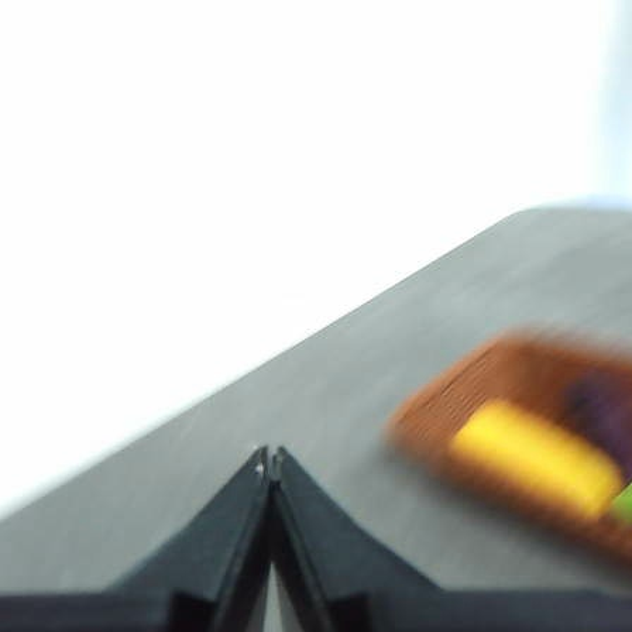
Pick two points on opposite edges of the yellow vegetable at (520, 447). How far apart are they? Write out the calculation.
Actual size ≈ 12.8 cm
Edge pixels: (467, 422), (617, 493)
Size in the image = sqrt((617 - 467)^2 + (493 - 422)^2) = 166 px
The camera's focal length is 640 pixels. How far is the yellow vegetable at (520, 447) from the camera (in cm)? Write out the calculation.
Depth = focal length * actual size / size in the image = 640 * 12.8 / 166 = 49.3 cm
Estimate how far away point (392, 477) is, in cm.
60.1
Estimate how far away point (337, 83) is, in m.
0.833
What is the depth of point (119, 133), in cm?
68.5
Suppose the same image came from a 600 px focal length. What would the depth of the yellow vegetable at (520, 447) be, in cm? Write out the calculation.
Depth = focal length * actual size / size in the image = 600 * 12.8 / 166 = 46.3 cm
